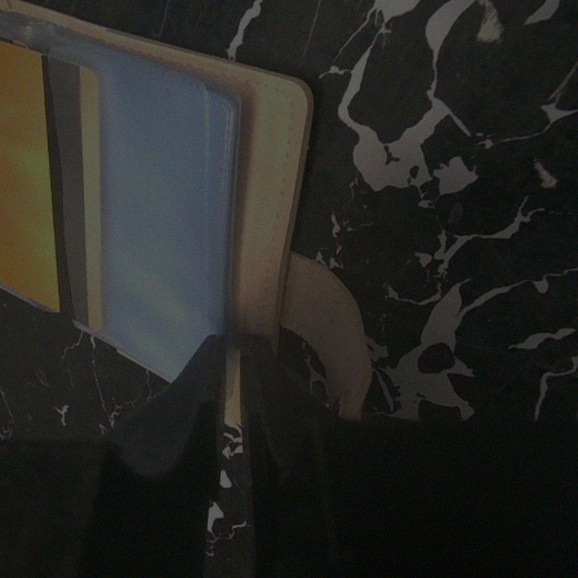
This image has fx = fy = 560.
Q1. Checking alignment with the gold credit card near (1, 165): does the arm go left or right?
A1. left

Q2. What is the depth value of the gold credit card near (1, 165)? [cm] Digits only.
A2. 18.5

